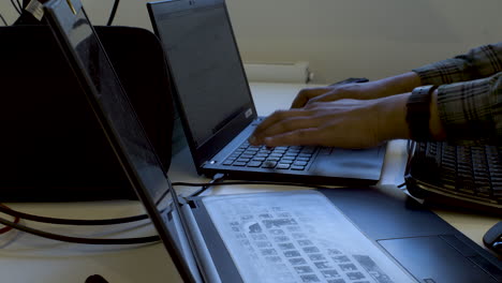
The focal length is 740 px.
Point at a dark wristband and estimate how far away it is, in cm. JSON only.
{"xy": [419, 113], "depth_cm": 83.8}
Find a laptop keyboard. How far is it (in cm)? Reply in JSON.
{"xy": [272, 157], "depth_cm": 91.6}
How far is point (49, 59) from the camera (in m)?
0.774
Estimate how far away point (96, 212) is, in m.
0.799
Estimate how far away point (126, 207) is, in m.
0.808
